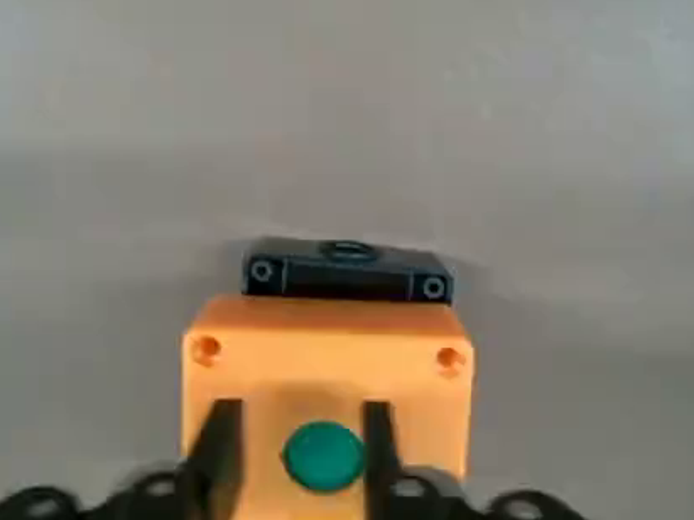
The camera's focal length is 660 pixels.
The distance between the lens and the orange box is 17 cm.
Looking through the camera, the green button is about 17 cm away.
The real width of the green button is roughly 2 cm.
